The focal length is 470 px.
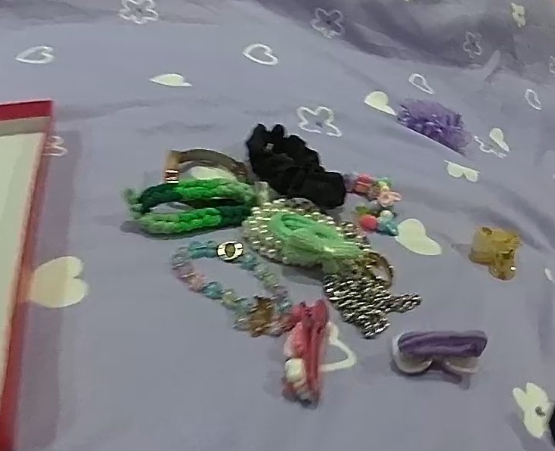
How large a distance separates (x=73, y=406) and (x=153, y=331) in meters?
0.056

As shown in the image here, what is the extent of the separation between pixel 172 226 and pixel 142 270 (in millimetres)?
37

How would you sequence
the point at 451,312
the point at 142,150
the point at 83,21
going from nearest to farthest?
the point at 451,312, the point at 142,150, the point at 83,21

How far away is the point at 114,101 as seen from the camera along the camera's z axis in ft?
1.267

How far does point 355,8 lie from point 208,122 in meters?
0.345

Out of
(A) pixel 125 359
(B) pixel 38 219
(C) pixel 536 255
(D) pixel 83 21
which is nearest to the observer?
(A) pixel 125 359

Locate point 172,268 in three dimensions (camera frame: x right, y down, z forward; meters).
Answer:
(-0.058, 0.023, 0.251)

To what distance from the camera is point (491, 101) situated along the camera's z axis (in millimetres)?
663

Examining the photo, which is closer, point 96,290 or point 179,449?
point 179,449

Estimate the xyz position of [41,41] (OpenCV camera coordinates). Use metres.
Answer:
(-0.233, -0.210, 0.430)

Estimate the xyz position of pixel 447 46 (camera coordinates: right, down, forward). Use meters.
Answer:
(0.269, -0.277, 0.645)

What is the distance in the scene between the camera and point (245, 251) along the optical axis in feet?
0.908

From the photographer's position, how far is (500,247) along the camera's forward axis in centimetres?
33.1

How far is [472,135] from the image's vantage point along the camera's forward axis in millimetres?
539

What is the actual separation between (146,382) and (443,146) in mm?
393

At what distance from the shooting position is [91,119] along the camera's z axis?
1.198ft

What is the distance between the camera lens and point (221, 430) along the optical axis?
176mm

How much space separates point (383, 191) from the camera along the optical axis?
1.132ft

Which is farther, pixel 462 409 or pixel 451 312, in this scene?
pixel 451 312

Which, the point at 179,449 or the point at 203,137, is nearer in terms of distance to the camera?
the point at 179,449

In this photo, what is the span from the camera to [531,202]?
41.2 cm

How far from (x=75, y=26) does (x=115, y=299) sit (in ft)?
1.261

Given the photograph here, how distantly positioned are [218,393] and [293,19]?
20.76 inches
